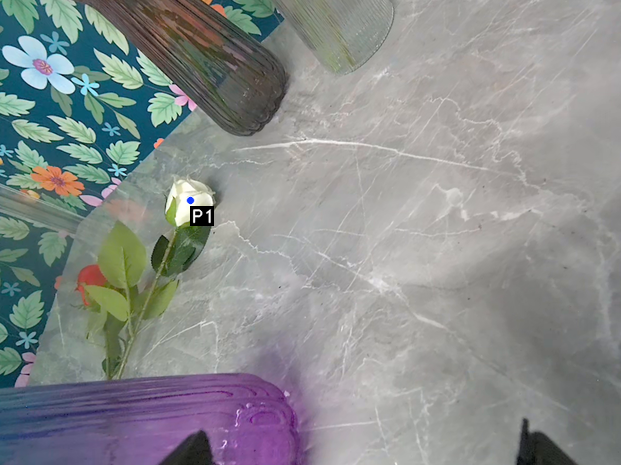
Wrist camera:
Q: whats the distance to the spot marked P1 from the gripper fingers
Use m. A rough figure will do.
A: about 0.38 m
